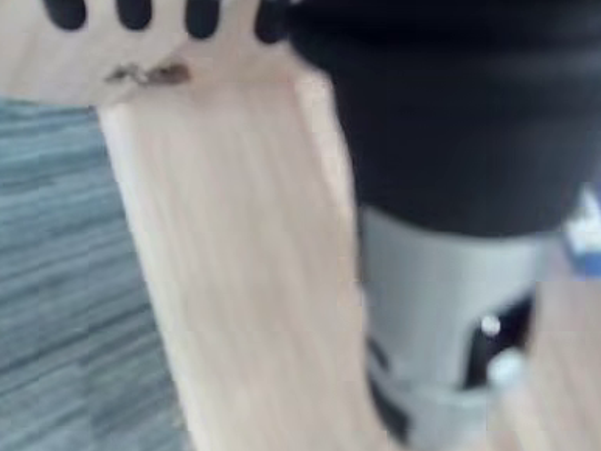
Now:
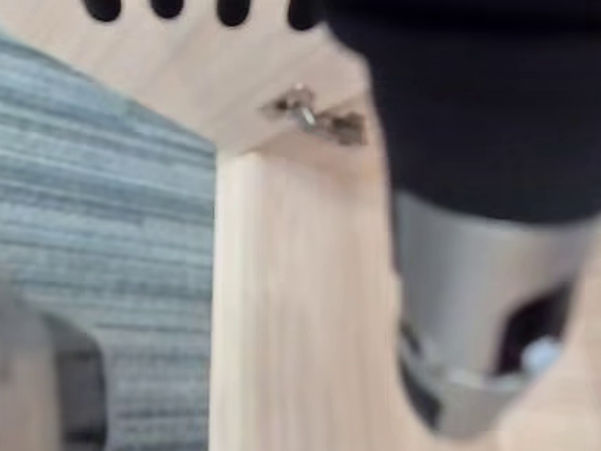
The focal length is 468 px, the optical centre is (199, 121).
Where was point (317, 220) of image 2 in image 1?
[183, 132]
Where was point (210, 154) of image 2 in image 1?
[90, 108]
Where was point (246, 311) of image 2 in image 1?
[146, 216]
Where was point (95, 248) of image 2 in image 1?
[23, 213]
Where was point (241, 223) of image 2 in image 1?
[126, 156]
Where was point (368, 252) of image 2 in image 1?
[229, 140]
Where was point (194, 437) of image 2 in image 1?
[139, 302]
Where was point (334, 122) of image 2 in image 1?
[162, 72]
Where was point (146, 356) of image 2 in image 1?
[88, 268]
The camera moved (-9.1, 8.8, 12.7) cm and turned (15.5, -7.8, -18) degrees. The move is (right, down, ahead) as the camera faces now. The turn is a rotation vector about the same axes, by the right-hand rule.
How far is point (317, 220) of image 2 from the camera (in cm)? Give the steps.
Match in image 1: (183, 132)
Lens distortion: small
Corrected for the turn = (183, 132) rotated by (-15.5, 7.8, 18) degrees = (224, 265)
Disparity in x = 224 − 317 = -93 px
Pixels from centre = 224 − 199 = 25 px
Depth = (focal length × move right − pixels from centre × move ahead) / disparity = (468 × (-9.1) − 25 × 12.7) / (-93) = (-4258.8 − 317.5) / (-93) = -4576.3 / (-93) = 49.2 cm
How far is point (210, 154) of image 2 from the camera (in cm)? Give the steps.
Match in image 1: (90, 108)
Lens distortion: small
Corrected for the turn = (90, 108) rotated by (-15.5, 7.8, 18) degrees = (143, 210)
Disparity in x = 143 − 210 = -67 px
Pixels from centre = 143 − 199 = -56 px
Depth = (focal length × move right − pixels from centre × move ahead) / disparity = (468 × (-9.1) − (-56) × 12.7) / (-67) = (-4258.8 − (-711.2)) / (-67) = -3547.6 / (-67) = 52.9 cm
